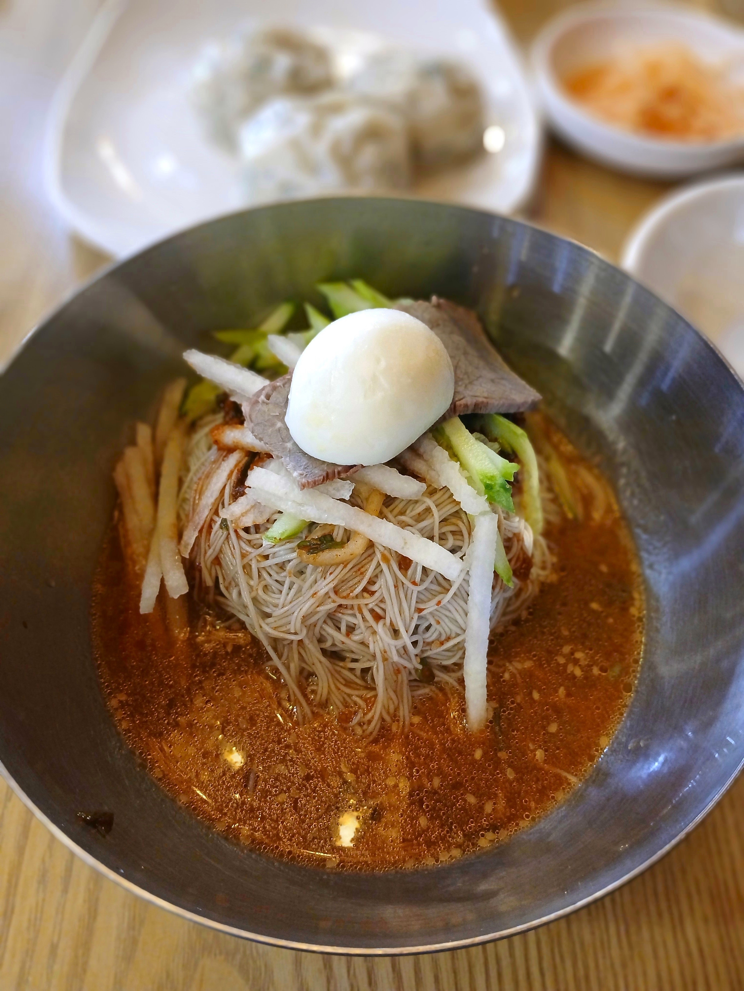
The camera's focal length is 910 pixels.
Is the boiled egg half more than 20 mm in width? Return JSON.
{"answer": true}
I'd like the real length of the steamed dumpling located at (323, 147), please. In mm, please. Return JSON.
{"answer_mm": 71}
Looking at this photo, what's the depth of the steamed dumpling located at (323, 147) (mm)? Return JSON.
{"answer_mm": 385}
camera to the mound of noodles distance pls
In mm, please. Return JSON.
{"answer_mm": 259}
